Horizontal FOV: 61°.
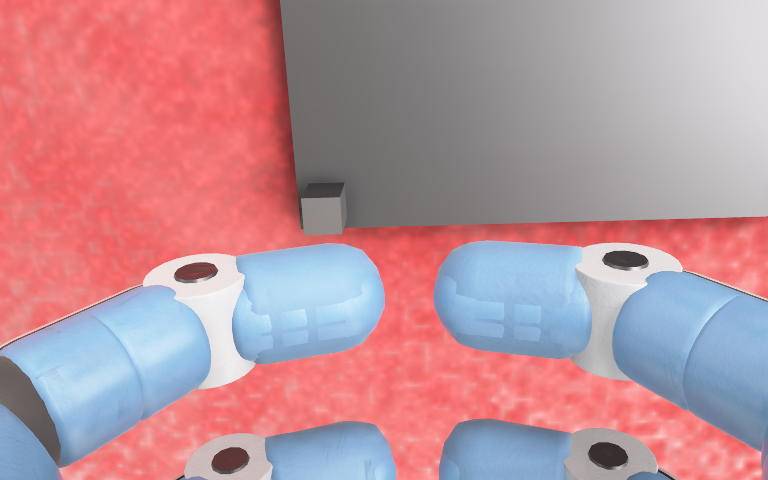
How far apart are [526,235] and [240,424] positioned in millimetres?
172

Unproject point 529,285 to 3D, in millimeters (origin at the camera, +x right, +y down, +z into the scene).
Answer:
(22, 7, 100)

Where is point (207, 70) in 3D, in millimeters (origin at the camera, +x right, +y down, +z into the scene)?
(-73, -70, 273)

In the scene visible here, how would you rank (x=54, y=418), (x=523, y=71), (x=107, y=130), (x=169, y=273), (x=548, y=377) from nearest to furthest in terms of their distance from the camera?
(x=54, y=418) → (x=169, y=273) → (x=523, y=71) → (x=107, y=130) → (x=548, y=377)

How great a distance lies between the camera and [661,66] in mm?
252

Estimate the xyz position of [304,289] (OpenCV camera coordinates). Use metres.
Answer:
(-0.012, 0.008, 0.102)

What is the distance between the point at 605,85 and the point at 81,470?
0.32 metres

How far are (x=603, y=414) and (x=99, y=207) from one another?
0.851 feet

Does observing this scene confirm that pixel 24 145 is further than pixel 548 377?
No

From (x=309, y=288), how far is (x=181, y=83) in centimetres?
20.2

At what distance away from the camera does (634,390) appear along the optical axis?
12.63 inches

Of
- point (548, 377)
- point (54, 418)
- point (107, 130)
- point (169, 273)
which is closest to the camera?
point (54, 418)

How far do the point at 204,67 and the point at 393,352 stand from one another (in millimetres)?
155

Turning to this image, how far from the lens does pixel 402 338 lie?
12.39 inches

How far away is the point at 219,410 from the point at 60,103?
0.535ft

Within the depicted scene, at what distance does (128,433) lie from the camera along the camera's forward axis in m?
0.34

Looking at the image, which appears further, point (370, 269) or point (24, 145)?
point (24, 145)

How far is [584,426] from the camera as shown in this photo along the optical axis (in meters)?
0.33

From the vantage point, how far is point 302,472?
0.12 metres

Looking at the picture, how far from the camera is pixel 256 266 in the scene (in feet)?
0.34

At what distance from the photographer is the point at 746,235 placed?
0.29 metres

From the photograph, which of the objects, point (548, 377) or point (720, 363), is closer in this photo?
point (720, 363)

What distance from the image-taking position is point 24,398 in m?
0.08
